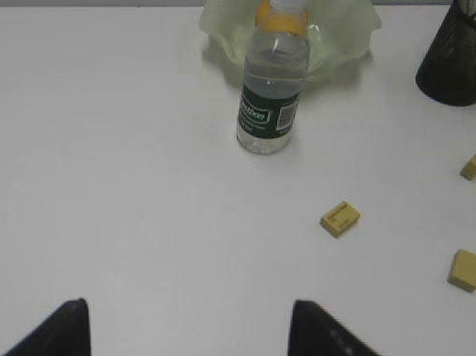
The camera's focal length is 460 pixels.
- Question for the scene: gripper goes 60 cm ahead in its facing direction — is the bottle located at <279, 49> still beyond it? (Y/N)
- N
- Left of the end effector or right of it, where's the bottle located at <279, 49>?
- right
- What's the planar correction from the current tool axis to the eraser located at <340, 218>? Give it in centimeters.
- 14.8 cm to the right and 9.1 cm down
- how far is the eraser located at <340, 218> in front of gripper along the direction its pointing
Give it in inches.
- approx. 11.9 in
